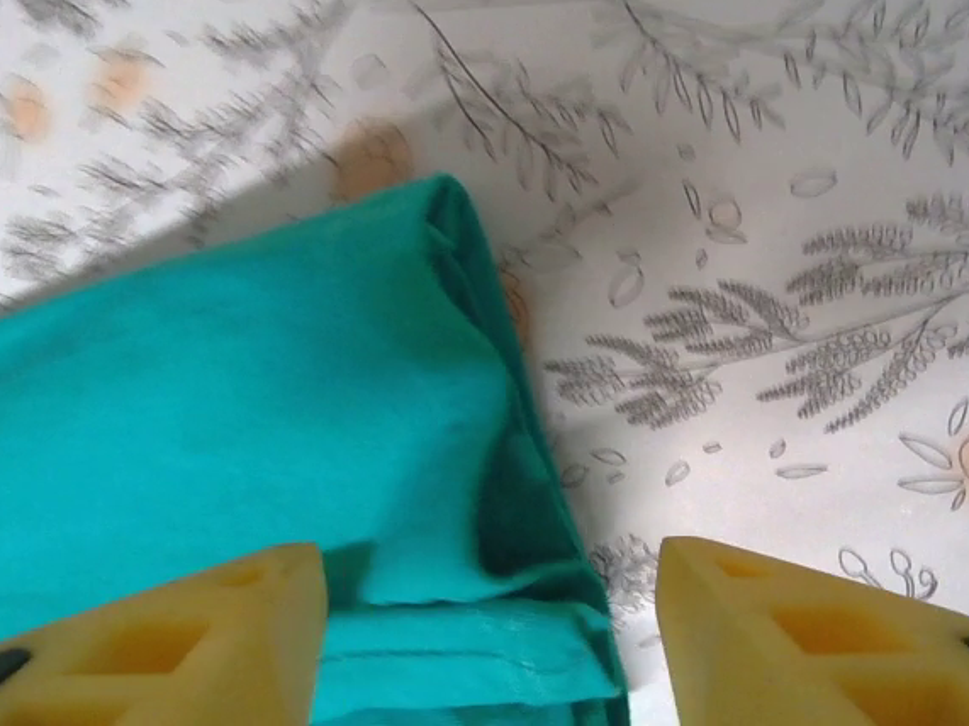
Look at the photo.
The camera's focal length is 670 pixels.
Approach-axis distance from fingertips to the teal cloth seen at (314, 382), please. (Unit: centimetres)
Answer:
Approx. 4.3 centimeters
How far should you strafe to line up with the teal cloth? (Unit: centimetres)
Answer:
3.4 centimeters left
